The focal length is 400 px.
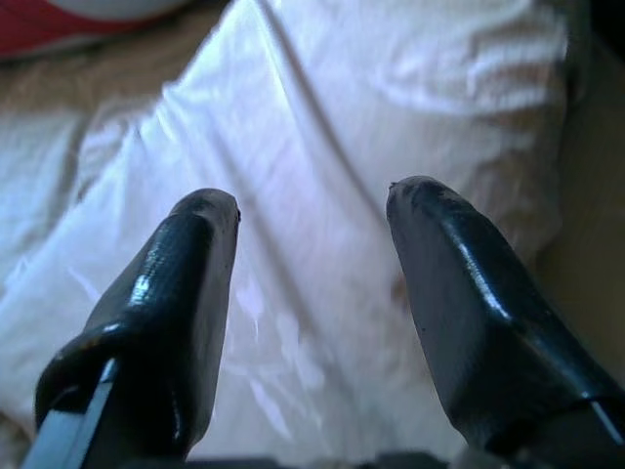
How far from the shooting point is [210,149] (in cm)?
32.1

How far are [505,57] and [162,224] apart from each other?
0.294 m

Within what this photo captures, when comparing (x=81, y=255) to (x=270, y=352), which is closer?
(x=270, y=352)

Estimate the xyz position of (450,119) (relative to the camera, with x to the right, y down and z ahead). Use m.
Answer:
(0.094, -0.074, 0.263)

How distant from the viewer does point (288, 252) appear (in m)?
0.243

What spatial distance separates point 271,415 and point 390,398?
6.0cm

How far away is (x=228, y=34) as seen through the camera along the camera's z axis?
1.343ft

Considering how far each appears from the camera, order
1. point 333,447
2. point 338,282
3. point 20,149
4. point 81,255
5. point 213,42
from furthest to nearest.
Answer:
point 20,149 > point 213,42 > point 81,255 > point 338,282 > point 333,447

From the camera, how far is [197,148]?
1.073ft

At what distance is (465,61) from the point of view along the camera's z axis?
0.942ft

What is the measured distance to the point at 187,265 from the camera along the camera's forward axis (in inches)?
2.52

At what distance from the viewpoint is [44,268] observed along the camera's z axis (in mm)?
306

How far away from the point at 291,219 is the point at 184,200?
174mm

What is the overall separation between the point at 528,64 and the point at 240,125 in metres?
0.221

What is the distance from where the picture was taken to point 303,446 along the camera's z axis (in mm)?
186

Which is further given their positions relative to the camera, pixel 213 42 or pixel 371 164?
pixel 213 42

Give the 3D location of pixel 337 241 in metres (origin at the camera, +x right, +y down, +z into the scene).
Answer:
(0.016, 0.007, 0.236)

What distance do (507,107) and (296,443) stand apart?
9.54 inches

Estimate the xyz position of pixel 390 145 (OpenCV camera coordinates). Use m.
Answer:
(0.054, -0.058, 0.266)

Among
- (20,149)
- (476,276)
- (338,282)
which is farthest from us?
(20,149)

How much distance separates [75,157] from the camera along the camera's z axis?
0.527 meters

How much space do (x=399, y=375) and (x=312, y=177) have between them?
14.0 centimetres
